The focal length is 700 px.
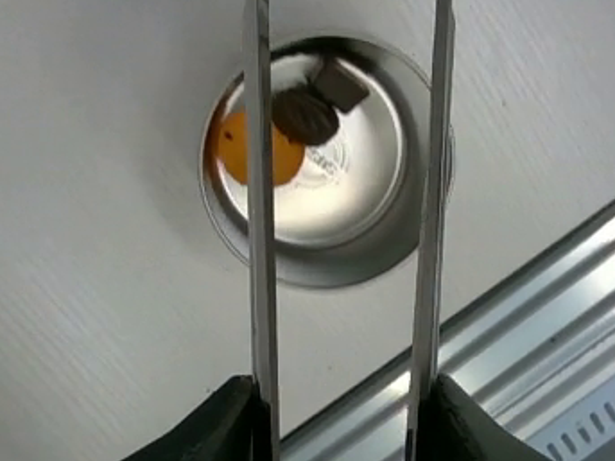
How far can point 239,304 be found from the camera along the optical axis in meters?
0.391

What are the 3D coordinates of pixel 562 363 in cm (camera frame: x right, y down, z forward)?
(15.8, 8.2, 42.3)

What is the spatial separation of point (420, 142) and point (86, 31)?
0.175 m

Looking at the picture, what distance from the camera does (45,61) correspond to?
35.1 cm

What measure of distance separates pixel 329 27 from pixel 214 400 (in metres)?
0.273

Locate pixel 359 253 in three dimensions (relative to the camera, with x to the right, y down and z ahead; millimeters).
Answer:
(27, 12, 364)

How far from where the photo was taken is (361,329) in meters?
0.403

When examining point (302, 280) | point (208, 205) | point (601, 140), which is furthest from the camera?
point (601, 140)

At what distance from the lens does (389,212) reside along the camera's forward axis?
379mm

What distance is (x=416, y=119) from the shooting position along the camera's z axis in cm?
37.4

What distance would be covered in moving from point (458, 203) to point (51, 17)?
0.748 ft

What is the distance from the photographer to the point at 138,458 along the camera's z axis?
9.8cm

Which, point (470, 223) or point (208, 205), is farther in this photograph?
point (470, 223)

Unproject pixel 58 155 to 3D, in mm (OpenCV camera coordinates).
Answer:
(-125, -37, 361)

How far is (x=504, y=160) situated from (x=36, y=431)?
304 millimetres

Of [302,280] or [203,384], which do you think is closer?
[302,280]

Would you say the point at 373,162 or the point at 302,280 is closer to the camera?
the point at 302,280

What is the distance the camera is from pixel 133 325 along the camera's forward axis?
0.385 metres

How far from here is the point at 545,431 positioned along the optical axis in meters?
0.431

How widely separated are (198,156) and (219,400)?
0.256m

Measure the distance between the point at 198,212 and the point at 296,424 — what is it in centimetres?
13.9

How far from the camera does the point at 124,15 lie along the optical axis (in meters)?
0.351

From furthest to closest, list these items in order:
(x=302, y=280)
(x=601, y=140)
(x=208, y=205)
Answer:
(x=601, y=140)
(x=208, y=205)
(x=302, y=280)
